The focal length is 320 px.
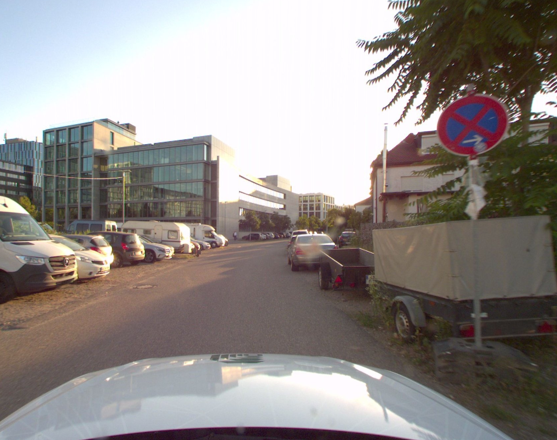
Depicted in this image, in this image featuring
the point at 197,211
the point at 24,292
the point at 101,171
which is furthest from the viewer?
the point at 101,171

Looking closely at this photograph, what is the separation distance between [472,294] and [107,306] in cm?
652

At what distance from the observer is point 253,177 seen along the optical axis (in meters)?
78.8

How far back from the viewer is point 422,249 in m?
4.44

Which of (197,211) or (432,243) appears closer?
(432,243)

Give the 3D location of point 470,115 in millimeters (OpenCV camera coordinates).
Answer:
(1872, -1030, 3592)

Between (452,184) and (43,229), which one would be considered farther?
(43,229)

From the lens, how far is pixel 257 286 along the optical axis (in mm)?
9416

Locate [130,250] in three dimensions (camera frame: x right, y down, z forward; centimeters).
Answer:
(-689, 139, 1388)

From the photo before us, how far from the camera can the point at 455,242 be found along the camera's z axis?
4011 millimetres

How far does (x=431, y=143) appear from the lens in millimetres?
3846

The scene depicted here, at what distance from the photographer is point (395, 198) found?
22.5 metres

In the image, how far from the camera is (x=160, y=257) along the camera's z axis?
54.4 feet

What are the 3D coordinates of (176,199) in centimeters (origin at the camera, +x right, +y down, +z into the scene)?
(-1977, -377, 5902)

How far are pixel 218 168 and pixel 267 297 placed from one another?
2033 inches

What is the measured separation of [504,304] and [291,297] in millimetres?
4453

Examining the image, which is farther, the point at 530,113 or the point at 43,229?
the point at 43,229

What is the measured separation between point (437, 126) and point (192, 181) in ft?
190

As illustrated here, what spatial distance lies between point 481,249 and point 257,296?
4946 millimetres

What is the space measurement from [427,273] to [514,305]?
891 millimetres

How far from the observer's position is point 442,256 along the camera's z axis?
402 cm

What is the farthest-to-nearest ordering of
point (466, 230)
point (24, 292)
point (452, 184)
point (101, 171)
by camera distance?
1. point (101, 171)
2. point (24, 292)
3. point (452, 184)
4. point (466, 230)

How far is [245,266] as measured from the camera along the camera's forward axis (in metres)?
15.2
